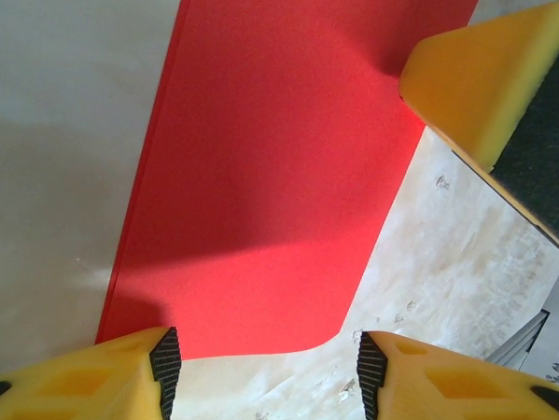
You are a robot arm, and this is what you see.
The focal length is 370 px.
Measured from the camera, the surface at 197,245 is 91 mm away.
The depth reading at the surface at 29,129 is 59 mm.
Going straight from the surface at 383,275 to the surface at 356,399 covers 85 mm.
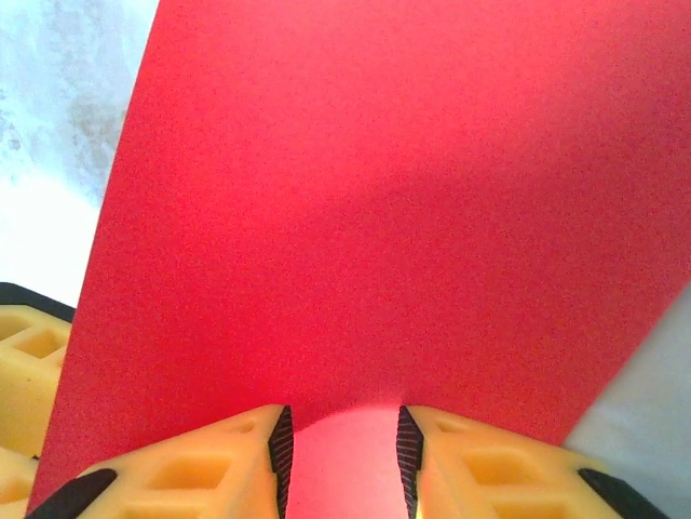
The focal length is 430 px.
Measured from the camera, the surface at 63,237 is 212 mm away.
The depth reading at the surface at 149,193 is 86 mm.
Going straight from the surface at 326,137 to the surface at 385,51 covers 17 mm.
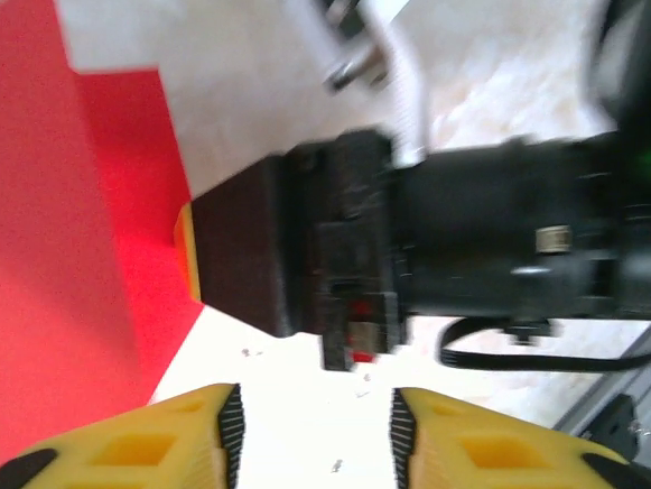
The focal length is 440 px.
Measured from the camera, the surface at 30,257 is 166 mm away.
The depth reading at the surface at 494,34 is 316 mm.
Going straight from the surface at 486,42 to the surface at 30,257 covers 307 mm.
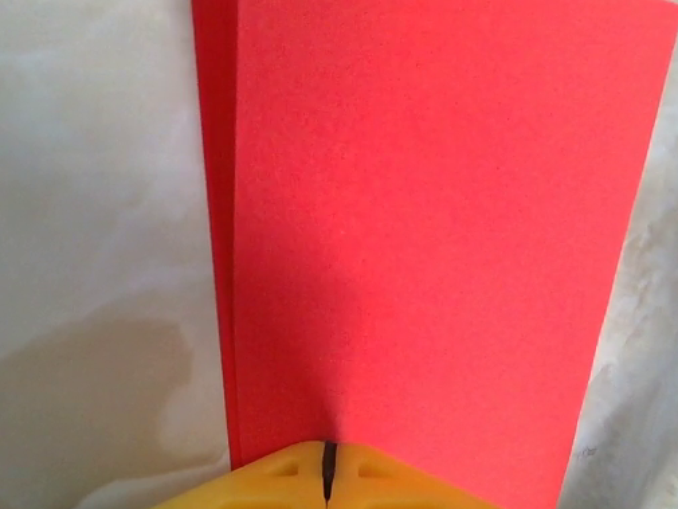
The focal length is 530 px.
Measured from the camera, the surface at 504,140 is 93 mm away.
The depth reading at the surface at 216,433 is 73 mm.
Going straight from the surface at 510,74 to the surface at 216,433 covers 73 mm.
